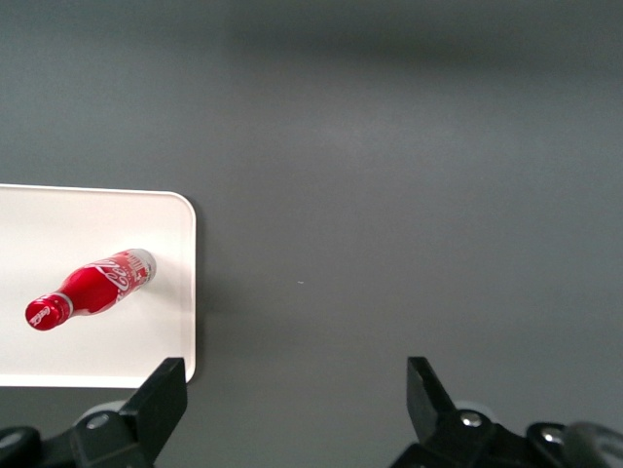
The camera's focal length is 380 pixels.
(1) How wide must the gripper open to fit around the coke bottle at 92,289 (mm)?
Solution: 49mm.
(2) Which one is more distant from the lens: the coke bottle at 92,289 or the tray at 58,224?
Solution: The tray.
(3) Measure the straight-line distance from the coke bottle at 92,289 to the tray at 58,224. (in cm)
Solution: 17.9cm.
